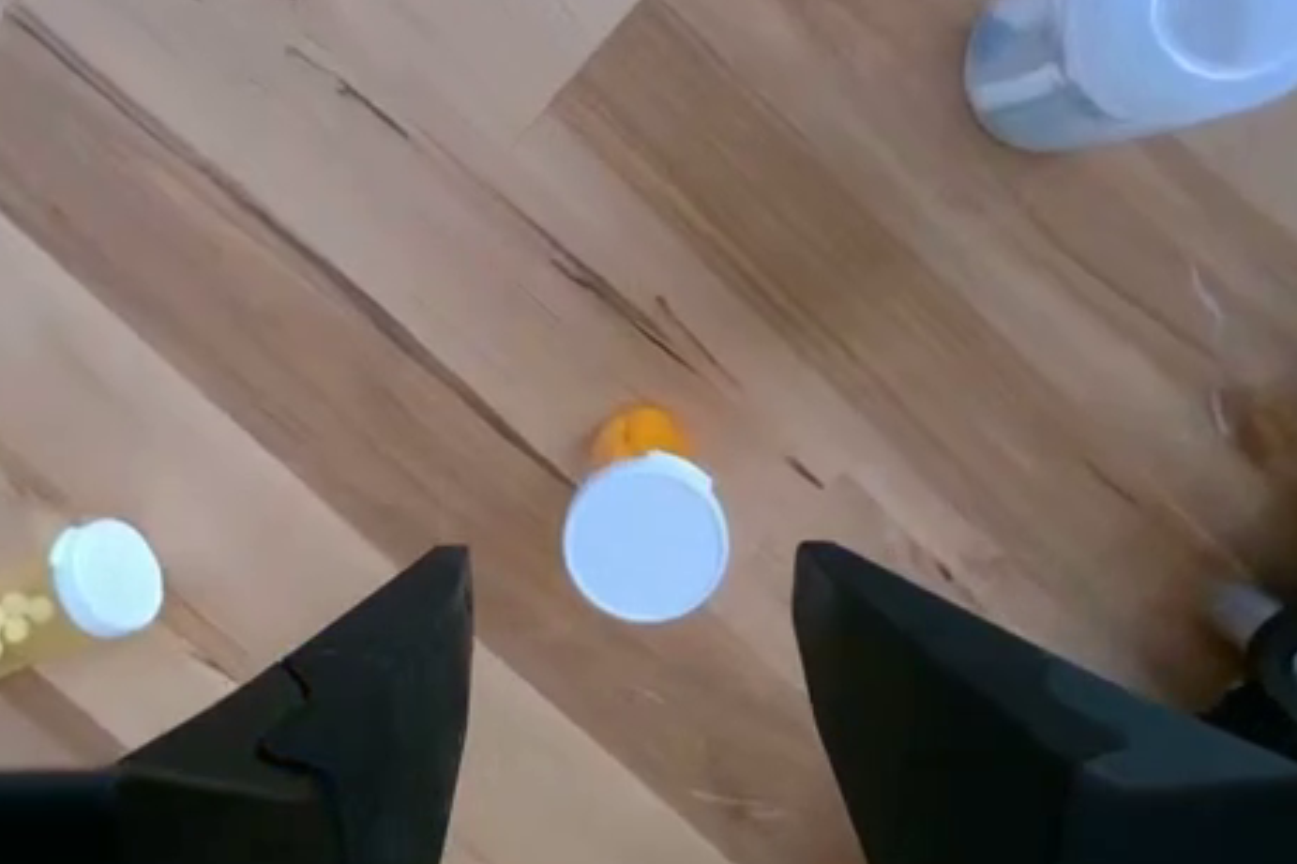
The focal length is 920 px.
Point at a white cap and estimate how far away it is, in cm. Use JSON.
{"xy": [645, 536], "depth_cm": 14.5}
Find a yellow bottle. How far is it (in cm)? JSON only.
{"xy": [23, 614], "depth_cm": 22.6}
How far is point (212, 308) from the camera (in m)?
0.208
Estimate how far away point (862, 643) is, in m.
0.086
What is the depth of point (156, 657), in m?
0.229
